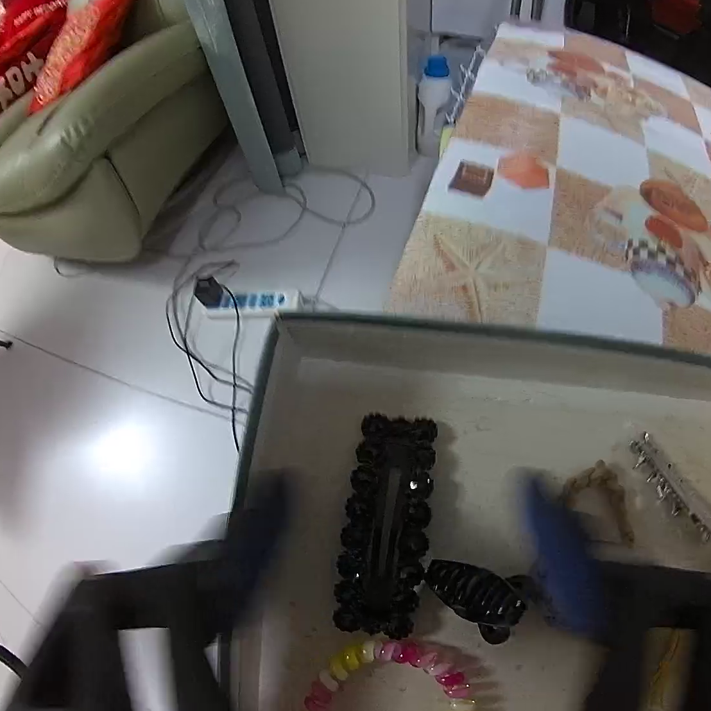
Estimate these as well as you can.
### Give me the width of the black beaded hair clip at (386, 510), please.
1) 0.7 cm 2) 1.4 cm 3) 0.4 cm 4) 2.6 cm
4

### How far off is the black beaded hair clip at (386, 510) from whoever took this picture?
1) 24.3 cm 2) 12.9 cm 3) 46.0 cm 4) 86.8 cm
2

